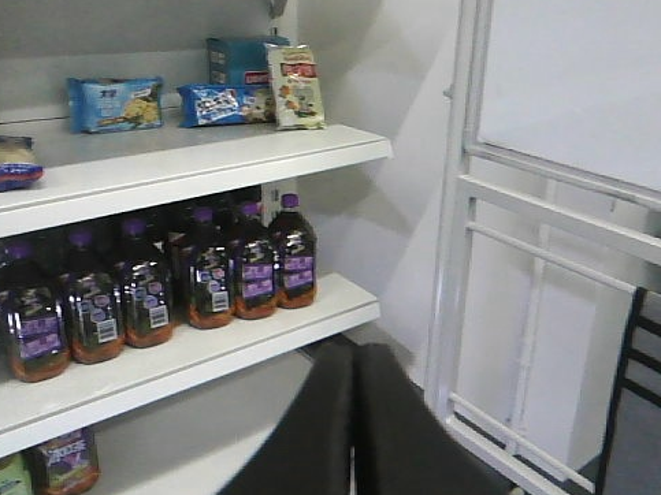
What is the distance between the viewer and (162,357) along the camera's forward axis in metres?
1.06

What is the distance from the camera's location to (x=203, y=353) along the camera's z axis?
1066 millimetres

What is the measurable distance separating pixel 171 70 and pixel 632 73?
33.98 inches

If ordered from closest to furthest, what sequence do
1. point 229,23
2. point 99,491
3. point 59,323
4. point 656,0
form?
1. point 656,0
2. point 59,323
3. point 99,491
4. point 229,23

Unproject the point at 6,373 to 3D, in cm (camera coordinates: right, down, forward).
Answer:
(-46.6, 18.2, 100.8)

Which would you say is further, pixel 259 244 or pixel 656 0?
pixel 259 244

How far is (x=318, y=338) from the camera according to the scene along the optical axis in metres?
1.17

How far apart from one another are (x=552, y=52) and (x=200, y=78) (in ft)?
2.53

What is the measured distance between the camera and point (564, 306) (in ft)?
3.82

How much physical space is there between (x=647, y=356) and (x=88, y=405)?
27.95 inches

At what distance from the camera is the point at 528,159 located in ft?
2.50

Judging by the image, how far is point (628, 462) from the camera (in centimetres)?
70.9

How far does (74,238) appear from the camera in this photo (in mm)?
1025

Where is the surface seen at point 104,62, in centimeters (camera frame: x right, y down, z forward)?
(-38.9, -32.1, 118.2)

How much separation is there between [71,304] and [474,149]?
0.60m

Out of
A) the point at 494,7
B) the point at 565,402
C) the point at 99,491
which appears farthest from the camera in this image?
the point at 565,402

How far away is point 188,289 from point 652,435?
27.87 inches

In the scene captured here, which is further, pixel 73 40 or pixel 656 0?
pixel 73 40

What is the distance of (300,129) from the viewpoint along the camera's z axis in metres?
1.20

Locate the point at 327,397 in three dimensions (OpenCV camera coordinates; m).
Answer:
(0.000, 0.021, 0.097)

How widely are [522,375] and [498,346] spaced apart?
8.0cm

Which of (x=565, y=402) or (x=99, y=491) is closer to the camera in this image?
(x=99, y=491)

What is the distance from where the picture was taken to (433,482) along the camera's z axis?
0.08 metres
